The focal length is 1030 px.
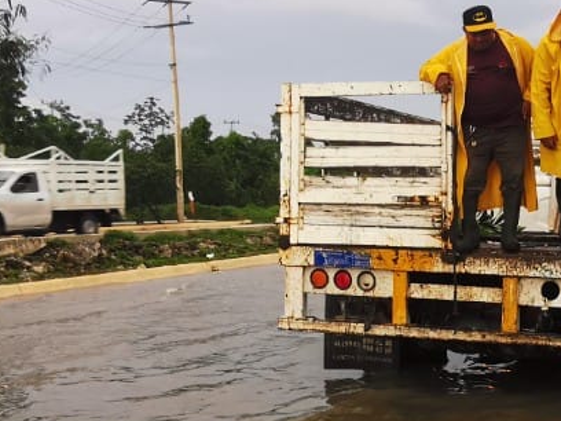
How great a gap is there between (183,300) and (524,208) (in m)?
7.24

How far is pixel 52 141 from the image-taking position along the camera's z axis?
43.4 metres

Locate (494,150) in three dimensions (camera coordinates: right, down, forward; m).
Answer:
(1.40, -0.38, 6.60)

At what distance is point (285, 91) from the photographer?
269 inches

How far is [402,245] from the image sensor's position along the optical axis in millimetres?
6593

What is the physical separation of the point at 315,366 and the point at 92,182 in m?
17.2

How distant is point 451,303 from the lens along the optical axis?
21.9 ft

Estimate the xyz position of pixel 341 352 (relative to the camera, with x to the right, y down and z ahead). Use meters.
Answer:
(0.45, 1.00, 7.18)

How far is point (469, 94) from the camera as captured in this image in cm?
659

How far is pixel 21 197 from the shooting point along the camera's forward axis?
21805 mm

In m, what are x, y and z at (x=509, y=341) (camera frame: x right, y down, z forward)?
(1.45, 0.82, 6.32)

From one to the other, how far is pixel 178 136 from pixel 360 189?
115ft

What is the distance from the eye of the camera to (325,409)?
6.60 m

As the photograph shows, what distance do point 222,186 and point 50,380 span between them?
41274 mm

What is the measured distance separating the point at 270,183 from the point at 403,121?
44.7 m

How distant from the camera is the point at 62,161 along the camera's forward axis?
27.4m

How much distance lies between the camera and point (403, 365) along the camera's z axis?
7.75 m
